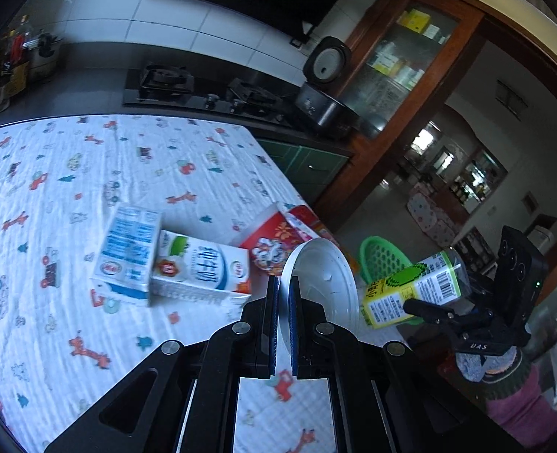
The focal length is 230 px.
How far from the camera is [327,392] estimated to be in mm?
229

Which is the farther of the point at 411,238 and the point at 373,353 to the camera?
the point at 411,238

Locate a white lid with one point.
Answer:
(321,279)

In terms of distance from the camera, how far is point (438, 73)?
29.37 inches

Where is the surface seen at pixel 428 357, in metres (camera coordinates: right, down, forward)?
(0.888, 0.784, 0.983)

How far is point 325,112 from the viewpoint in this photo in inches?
37.61

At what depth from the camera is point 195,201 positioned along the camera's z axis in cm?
35.0

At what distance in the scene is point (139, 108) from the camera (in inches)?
19.06

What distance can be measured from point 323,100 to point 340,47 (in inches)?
14.54

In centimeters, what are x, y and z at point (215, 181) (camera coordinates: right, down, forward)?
(-11.7, -8.3, 40.8)

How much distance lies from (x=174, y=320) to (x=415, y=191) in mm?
4827

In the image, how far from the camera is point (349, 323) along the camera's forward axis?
0.520 ft

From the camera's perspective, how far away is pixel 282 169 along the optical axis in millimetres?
991

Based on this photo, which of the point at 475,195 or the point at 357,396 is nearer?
the point at 357,396

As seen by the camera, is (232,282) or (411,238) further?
(411,238)

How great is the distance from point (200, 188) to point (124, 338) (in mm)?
271

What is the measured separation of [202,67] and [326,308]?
1.160 metres

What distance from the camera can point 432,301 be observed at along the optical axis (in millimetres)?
178
